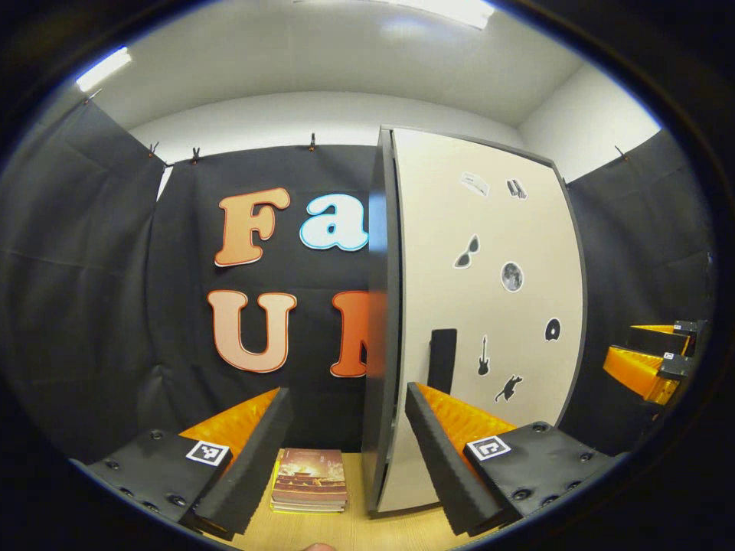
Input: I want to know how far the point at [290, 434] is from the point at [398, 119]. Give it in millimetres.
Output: 2267
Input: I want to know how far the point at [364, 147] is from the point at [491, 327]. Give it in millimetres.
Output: 965
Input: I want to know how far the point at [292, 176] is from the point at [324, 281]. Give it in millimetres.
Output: 497
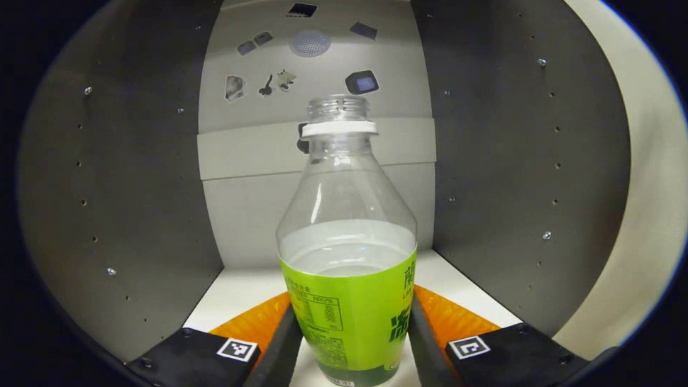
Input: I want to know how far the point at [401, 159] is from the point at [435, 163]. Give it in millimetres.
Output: 57
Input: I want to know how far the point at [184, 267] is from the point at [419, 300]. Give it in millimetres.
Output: 256
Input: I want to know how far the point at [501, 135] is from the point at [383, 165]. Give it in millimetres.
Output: 167
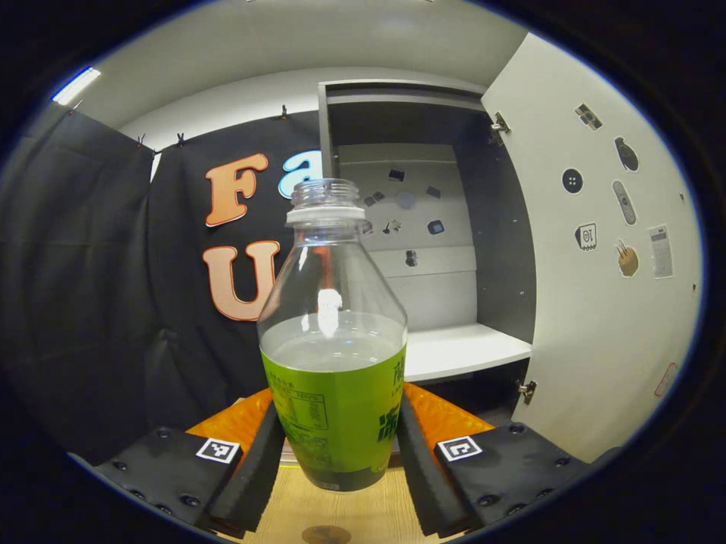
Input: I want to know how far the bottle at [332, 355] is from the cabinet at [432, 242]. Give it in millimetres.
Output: 610
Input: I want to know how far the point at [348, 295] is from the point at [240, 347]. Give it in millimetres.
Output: 883
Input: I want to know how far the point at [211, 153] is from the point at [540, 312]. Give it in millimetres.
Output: 1269
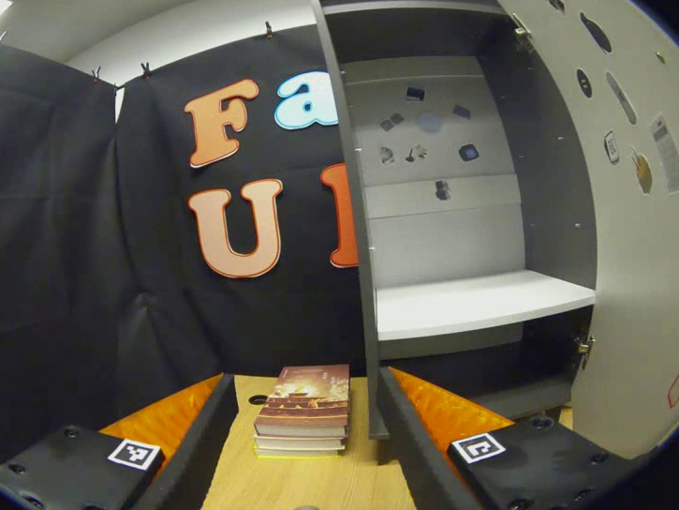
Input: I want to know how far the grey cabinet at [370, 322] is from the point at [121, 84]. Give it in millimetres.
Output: 1474
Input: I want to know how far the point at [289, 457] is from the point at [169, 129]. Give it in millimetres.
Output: 1148
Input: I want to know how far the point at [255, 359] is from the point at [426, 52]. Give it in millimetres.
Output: 1123
